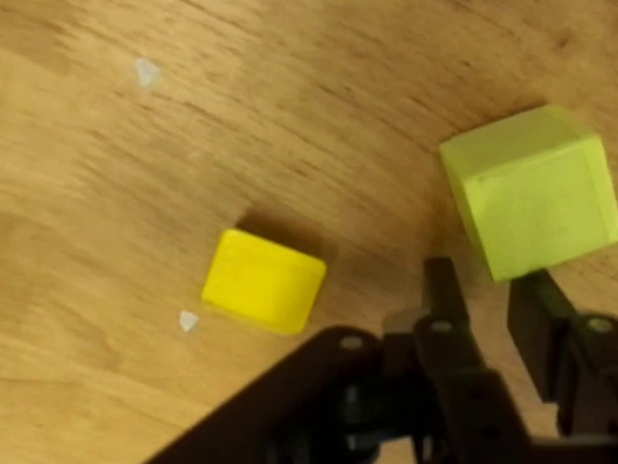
Say how far the pale block located at (540, 206) is from the bright yellow block located at (265, 282). Use a full sentence.
The vector from the pale block located at (540, 206) to the bright yellow block located at (265, 282) has a length of 7.3 cm.
how far away is the pale block located at (540, 206) from the camera in this shot
Use a full sentence.
The distance between the lens and the pale block located at (540, 206) is 13.7 cm.
Is the separation between the bright yellow block located at (265, 282) and the camera under 30 cm? Answer yes or no.
yes
distance from camera to the spot at (483, 157)? Use a full sentence.
From where the picture was taken, the spot at (483, 157) is about 14.3 cm away.
